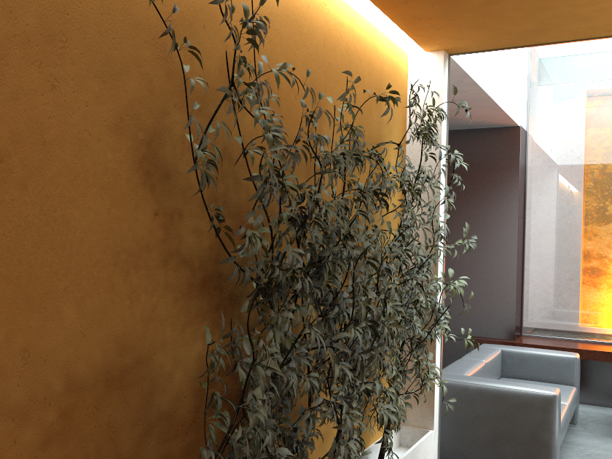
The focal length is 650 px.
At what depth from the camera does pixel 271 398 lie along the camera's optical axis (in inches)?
101

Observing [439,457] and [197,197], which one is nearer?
[197,197]

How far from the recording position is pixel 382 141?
13.6 ft

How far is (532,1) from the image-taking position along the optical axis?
3559 millimetres

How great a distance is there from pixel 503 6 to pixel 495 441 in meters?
2.97

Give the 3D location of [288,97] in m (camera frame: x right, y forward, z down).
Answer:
(-0.08, 3.01, -0.61)

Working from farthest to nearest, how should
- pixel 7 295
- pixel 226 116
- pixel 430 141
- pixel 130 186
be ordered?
pixel 430 141 > pixel 226 116 > pixel 130 186 > pixel 7 295

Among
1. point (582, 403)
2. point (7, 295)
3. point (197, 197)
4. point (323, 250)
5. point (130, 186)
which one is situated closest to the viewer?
point (7, 295)

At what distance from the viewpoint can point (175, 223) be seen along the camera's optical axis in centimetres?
229

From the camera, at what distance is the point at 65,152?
1.83 metres

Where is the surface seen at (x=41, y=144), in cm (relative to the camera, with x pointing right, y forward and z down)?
(-73, 175, -23)

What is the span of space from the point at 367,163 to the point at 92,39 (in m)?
2.25

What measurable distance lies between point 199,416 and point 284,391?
46 cm

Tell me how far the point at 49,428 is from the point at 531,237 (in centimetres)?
680

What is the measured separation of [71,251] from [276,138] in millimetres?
953

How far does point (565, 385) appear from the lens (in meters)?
6.06

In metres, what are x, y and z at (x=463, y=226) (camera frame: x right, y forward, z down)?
(1.82, 7.57, -0.03)

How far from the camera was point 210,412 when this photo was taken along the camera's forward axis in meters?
2.50

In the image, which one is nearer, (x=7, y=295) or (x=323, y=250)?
(x=7, y=295)

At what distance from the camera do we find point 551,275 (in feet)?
24.9

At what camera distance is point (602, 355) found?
6.79 m

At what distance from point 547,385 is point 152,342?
4.86m

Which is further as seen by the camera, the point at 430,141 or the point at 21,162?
the point at 430,141
